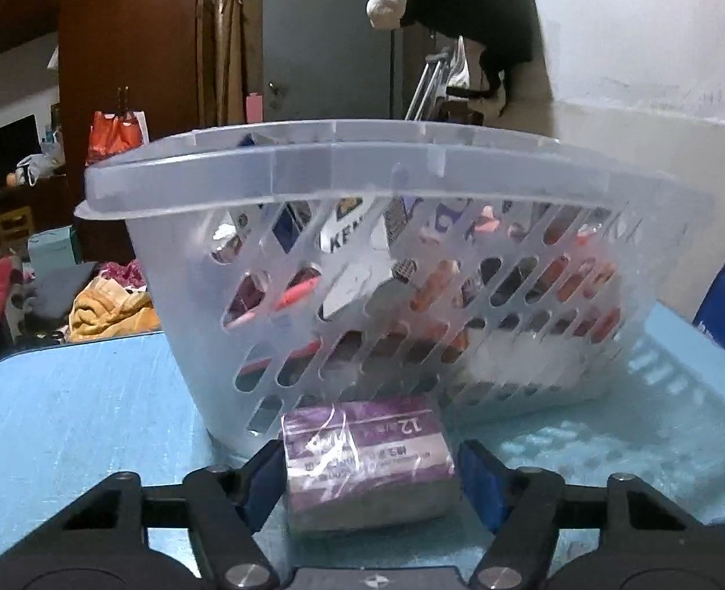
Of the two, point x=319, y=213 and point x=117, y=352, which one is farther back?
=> Looks like point x=117, y=352.
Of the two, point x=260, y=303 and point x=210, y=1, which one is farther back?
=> Looks like point x=210, y=1.
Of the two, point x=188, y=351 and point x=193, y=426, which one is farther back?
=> Looks like point x=193, y=426.
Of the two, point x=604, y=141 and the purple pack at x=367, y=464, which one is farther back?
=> Looks like point x=604, y=141.
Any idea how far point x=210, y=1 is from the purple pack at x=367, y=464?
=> Estimated: 259.6 cm.
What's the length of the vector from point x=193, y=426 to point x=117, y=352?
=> Looks like 10.2 cm.
